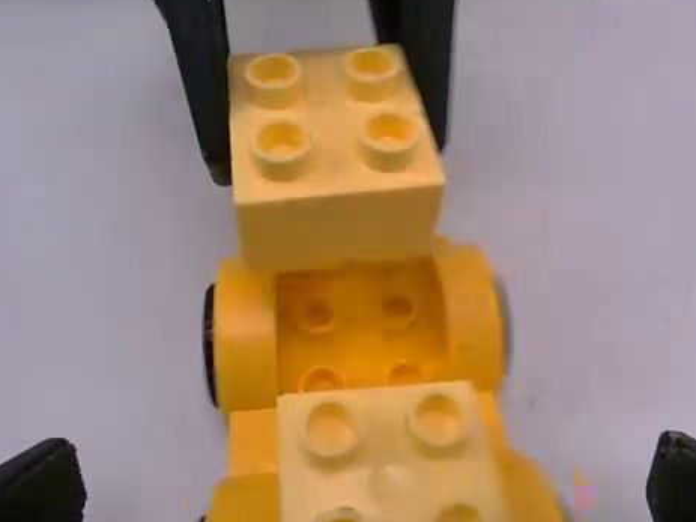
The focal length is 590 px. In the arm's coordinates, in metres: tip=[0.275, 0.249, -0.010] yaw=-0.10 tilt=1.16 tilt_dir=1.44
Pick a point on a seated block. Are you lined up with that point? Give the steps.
Seated block: pixel (388, 479)
Spot straight below the gripper: (363, 468)
Offset right in the picture ~ 0.003 m
Offset up in the picture ~ -0.005 m
Picture right, in the arm's axes = (cos(yaw), sin(yaw)) = (cos(-0.10), sin(-0.10)) = (0.995, -0.100)
Picture up, in the arm's axes = (-sin(yaw), cos(yaw)) = (0.100, 0.995)
Move = offset right * picture right + offset up * picture up = 0.003 * (0.995, -0.100) + (-0.005) * (0.100, 0.995) = (0.002, -0.005) m
New position = tip + move = (0.275, 0.249) + (0.002, -0.005) = (0.277, 0.244) m
Distance to move = sqrt(0.002**2 + (-0.005)**2) = 0.005 m
Lined up (within 0.02 m)? 0.005 < 0.02, so yes
